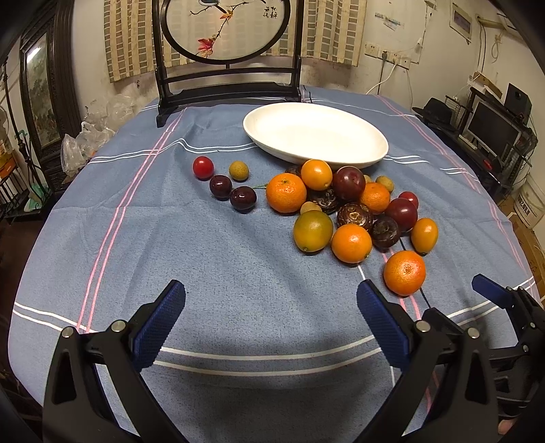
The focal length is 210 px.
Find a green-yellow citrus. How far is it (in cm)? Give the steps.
Location: (312, 231)
Edges: (300, 250), (325, 213)
Size in the image = sqrt((325 - 300)^2 + (250 - 213)^2) = 45 px
Real size ≈ 4.2 cm
Depth = focal length * real size / size in the image = 210 * 4.2 / 45 = 19.6 cm
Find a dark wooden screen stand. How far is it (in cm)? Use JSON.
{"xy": [227, 92], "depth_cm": 44.4}
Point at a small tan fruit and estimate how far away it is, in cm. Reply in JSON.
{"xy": [238, 170], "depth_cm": 26.0}
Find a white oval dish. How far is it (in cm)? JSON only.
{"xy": [368, 136], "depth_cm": 34.8}
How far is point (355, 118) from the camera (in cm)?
37.5
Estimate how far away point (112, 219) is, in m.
0.219
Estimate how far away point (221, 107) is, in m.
0.455
